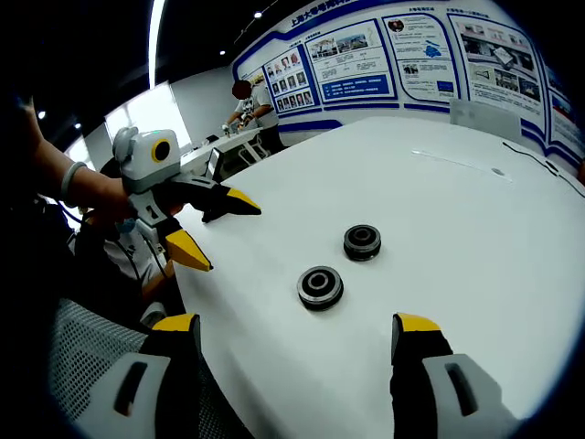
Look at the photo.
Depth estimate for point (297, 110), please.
286.5 cm
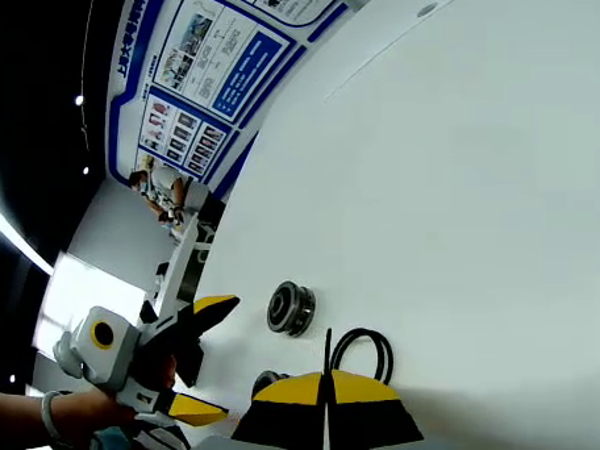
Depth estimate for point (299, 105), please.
60.8 cm
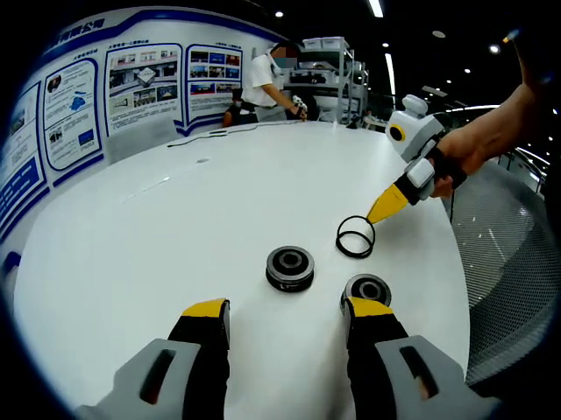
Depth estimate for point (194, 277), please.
15.8 cm
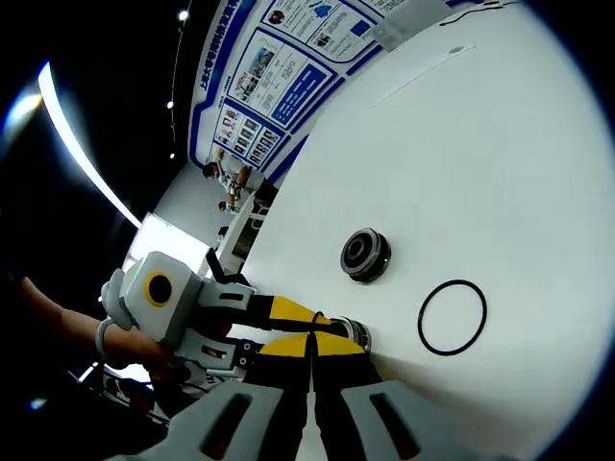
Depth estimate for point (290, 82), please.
184.1 cm
